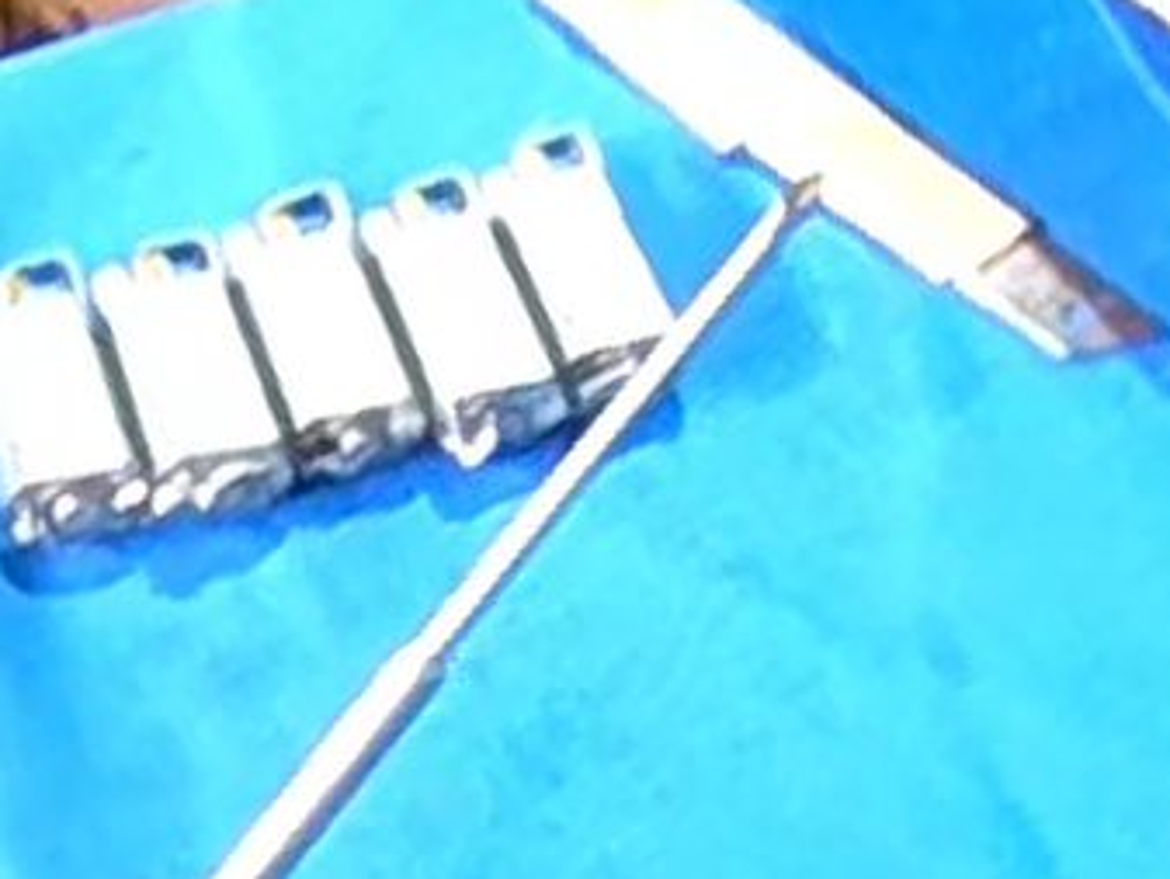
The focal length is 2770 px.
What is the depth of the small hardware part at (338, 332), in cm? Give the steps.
Edge pixels: (274, 200), (373, 465)
Actual size ≈ 4.1 cm
Apparent size = √((373 − 274)² + (465 − 200)²) = 283 px
Depth = focal length × actual size ÷ apparent size = 2770 × 4.1 ÷ 283 = 40.1 cm
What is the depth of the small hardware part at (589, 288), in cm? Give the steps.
Edge pixels: (524, 145), (630, 375)
Actual size ≈ 3.8 cm
Apparent size = √((630 − 524)² + (375 − 145)²) = 253 px
Depth = focal length × actual size ÷ apparent size = 2770 × 3.8 ÷ 253 = 41.6 cm
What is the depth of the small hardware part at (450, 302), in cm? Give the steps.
Edge pixels: (403, 188), (515, 447)
Actual size ≈ 4.2 cm
Apparent size = √((515 − 403)² + (447 − 188)²) = 282 px
Depth = focal length × actual size ÷ apparent size = 2770 × 4.2 ÷ 282 = 41.3 cm
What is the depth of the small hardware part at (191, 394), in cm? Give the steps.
Edge pixels: (154, 245), (228, 510)
Actual size ≈ 4.0 cm
Apparent size = √((228 − 154)² + (510 − 245)²) = 275 px
Depth = focal length × actual size ÷ apparent size = 2770 × 4.0 ÷ 275 = 40.3 cm
